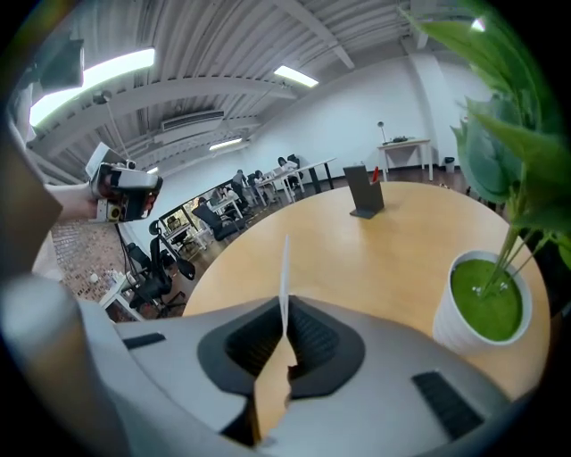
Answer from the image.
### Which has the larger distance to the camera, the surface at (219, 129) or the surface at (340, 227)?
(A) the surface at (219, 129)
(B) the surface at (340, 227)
A

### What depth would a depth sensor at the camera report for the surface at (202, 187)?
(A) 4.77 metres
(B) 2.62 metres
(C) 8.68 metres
A

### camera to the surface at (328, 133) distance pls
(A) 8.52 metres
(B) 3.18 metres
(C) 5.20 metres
B

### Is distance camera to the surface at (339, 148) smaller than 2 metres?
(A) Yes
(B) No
B

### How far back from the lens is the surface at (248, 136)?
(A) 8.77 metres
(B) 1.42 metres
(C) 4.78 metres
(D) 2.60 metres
C

